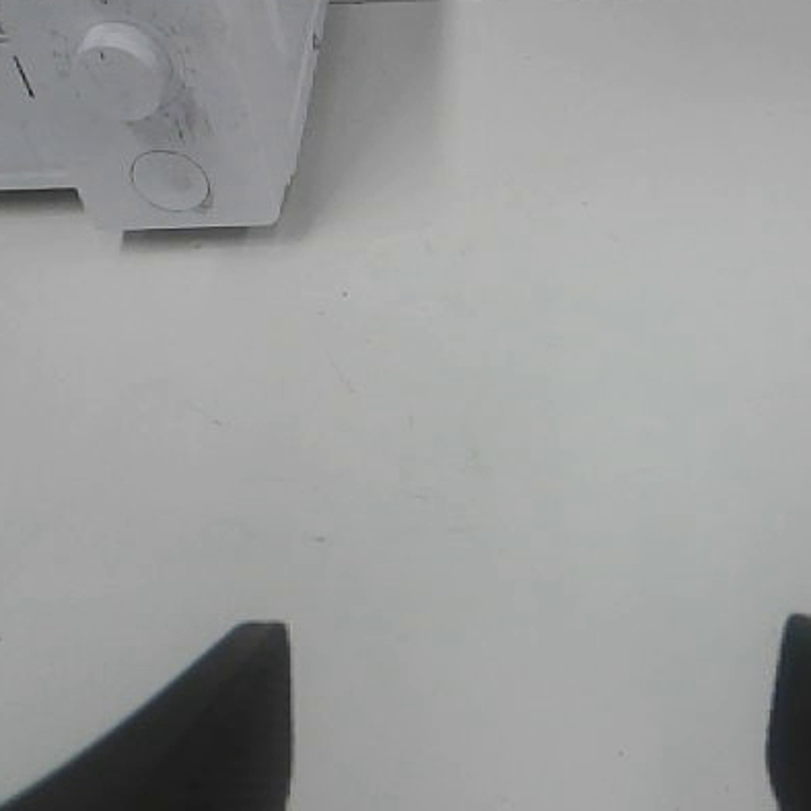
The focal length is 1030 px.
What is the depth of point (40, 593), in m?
0.406
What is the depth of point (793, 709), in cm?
11.3
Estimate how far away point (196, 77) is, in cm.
45.3
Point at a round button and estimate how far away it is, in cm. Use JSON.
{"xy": [171, 182], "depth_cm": 49.7}
